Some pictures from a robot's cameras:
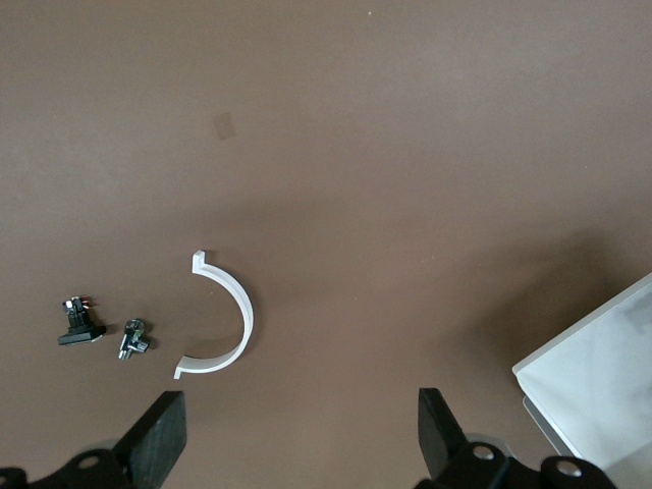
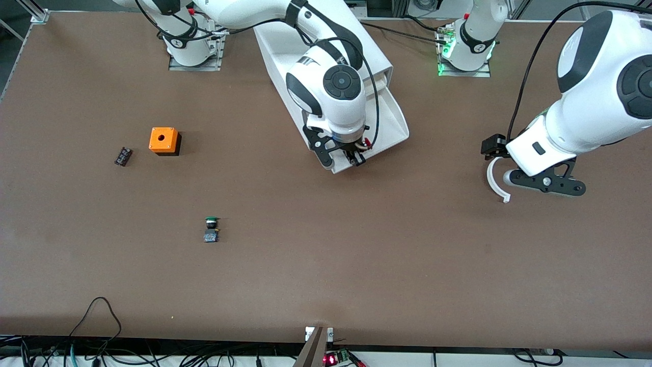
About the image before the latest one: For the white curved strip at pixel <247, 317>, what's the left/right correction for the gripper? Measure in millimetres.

Left by 102 mm.

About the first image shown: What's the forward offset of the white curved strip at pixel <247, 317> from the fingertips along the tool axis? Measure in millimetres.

About 370 mm.

